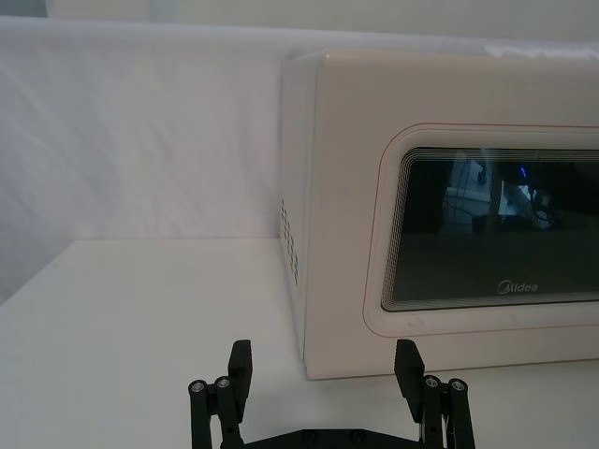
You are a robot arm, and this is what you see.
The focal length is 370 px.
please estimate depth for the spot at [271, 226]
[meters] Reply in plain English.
From the look of it, the spot at [271, 226] is 0.574 m from the camera.

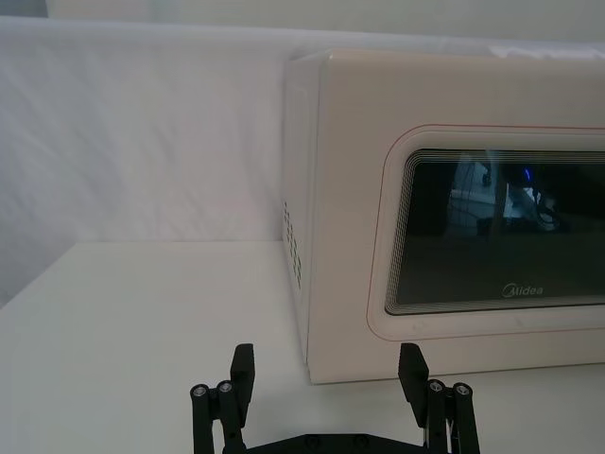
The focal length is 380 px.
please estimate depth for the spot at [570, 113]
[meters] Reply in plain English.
From the look of it, the spot at [570, 113] is 0.229 m from the camera.

